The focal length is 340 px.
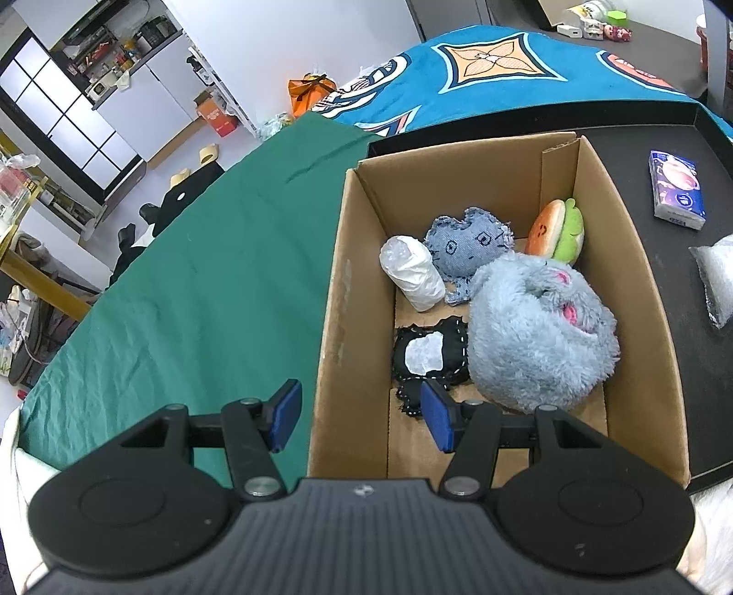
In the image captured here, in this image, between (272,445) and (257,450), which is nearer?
(257,450)

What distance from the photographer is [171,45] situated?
144.1 centimetres

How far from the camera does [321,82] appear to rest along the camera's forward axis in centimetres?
104.3

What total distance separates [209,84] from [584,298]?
167.6 cm

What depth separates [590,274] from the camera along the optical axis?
167 mm

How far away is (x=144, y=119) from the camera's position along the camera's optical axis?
67.37 inches

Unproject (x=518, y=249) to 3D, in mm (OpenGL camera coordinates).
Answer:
(107, 38, -215)

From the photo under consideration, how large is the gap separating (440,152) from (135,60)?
2679 mm

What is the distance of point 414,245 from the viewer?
203 millimetres

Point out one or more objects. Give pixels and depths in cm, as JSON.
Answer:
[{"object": "burger plush", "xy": [555, 231], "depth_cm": 16.8}, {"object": "green cloth", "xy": [183, 284], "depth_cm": 39.8}, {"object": "denim heart-shaped pillow", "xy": [467, 247], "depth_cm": 20.7}, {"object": "white plastic-wrapped roll", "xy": [412, 273], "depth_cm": 19.7}, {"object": "fluffy grey-blue plush", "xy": [536, 334], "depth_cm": 13.0}, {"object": "cardboard box", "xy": [339, 321], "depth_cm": 15.1}]

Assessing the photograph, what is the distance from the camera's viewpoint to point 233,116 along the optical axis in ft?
5.180

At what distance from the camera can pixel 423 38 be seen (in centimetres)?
122.2

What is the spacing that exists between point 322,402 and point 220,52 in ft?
4.757

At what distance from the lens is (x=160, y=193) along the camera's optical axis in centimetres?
170.7

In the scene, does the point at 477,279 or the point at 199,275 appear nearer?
the point at 477,279

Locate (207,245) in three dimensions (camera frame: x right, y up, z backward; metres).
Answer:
(-0.205, 0.080, -0.413)

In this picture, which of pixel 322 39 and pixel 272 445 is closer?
pixel 272 445

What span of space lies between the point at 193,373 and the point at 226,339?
0.175 ft
